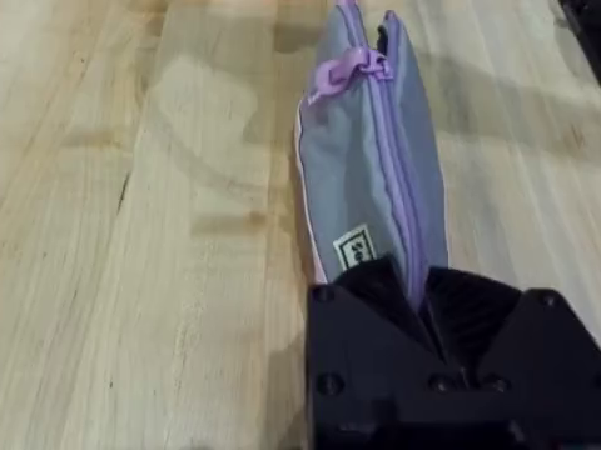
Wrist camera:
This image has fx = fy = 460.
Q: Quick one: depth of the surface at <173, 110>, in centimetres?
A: Approximately 32.3 cm.
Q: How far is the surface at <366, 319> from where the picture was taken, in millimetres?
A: That's 139 mm.
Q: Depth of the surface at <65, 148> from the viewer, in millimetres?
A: Around 297 mm.
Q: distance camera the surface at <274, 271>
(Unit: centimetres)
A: About 27.1 cm from the camera.
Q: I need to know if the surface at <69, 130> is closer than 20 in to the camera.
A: yep
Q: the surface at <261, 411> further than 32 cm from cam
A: nope
